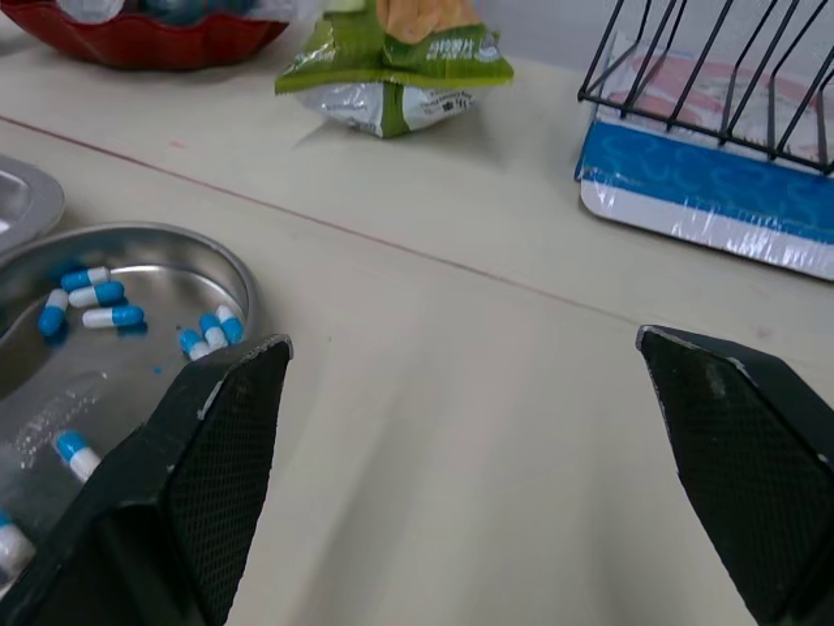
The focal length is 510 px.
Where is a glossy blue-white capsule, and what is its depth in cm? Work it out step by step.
Position in the image: (120, 316)
Opposite edges: (82, 318), (143, 315)
Span in the image = √((143 − 82)² + (318 − 315)²) = 61 px
True span ≈ 2.3 cm
Depth = focal length × true span / span in the image = 510 × 2.3 / 61 = 19.2 cm
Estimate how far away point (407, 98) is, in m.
0.334
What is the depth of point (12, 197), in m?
0.243
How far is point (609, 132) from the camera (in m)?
0.313
